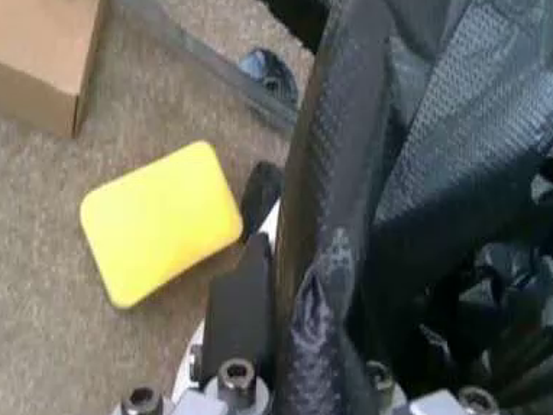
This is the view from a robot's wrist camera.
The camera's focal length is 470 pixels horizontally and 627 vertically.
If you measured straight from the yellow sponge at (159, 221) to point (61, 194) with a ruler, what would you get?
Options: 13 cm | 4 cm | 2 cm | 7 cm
7 cm
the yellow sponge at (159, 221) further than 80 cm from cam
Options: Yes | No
No
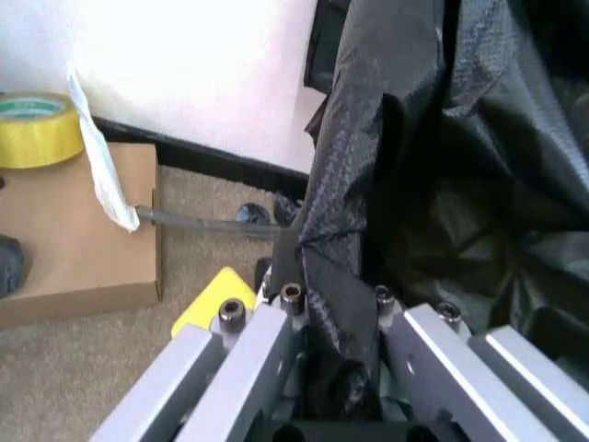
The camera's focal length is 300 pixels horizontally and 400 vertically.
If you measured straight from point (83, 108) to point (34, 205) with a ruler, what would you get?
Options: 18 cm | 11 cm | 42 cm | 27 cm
11 cm
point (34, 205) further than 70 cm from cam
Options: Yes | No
No
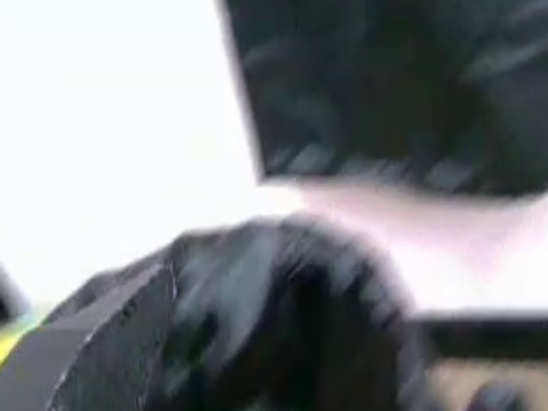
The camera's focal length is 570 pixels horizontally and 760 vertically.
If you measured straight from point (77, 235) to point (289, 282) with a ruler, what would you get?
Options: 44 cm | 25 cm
44 cm
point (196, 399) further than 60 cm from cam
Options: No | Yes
No
